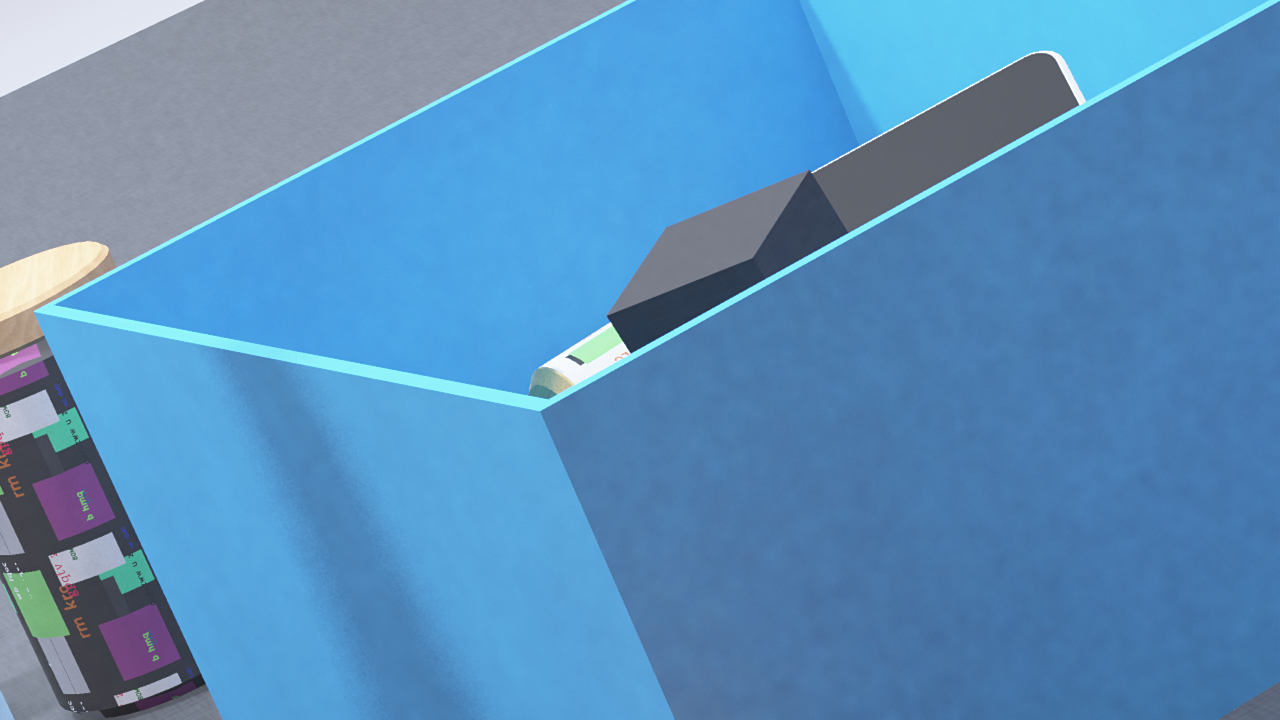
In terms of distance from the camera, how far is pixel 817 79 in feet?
5.712

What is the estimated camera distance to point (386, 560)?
4.709 feet

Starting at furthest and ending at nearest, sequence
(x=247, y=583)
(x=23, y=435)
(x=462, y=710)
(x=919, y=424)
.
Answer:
(x=23, y=435) > (x=247, y=583) > (x=462, y=710) > (x=919, y=424)

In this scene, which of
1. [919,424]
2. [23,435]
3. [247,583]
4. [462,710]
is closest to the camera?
[919,424]

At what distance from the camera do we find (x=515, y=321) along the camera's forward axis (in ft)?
5.570

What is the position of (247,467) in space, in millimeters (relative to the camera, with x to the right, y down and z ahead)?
(-119, 32, 1508)

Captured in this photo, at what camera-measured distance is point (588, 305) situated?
1709mm

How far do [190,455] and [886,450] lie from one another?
31.6 cm

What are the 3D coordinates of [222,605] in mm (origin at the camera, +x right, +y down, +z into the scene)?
(-134, 79, 1603)

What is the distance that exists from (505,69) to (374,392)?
0.335 m

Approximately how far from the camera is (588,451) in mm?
1276

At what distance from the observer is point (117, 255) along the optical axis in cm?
252.7

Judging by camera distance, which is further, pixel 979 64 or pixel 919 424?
pixel 979 64

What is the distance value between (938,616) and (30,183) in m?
1.550

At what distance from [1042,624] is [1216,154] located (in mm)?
136

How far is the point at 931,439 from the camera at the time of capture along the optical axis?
1319 mm

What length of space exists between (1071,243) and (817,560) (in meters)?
0.111

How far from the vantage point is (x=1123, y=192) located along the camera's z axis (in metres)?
1.339

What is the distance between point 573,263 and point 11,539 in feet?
0.746

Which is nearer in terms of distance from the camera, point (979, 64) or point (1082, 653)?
point (1082, 653)

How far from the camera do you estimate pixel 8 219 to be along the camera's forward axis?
2.733 meters

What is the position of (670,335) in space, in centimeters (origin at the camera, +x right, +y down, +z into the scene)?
(0.8, -0.6, 128.7)
